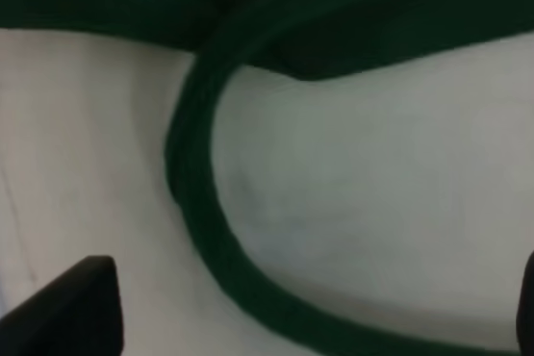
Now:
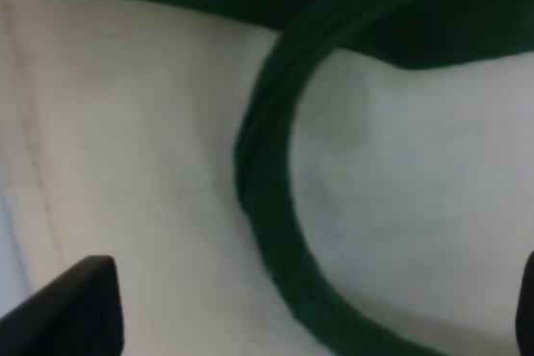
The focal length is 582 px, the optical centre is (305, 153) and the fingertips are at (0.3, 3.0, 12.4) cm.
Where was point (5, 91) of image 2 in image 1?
out of view
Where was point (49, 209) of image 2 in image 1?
[16, 211]
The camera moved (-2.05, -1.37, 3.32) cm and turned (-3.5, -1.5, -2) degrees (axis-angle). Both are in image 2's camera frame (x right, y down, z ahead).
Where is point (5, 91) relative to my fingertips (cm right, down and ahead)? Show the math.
Same point in image 1: out of view, so can't triangulate
Depth: about 19.1 cm
Right of the camera = (x - centre x) * depth / focal length = (5 - 305) * 19.1 / 582 = -9.8 cm
Down from the camera = (y - centre y) * depth / focal length = (91 - 153) * 19.1 / 582 = -2.0 cm
From the fingertips = (right, down, depth) - fingertips = (-9.8, -2.0, 19.1) - (0.3, 3.0, 12.4) = (-10.1, -5.0, 6.7) cm
Would the fingertips close on that exact spot? no
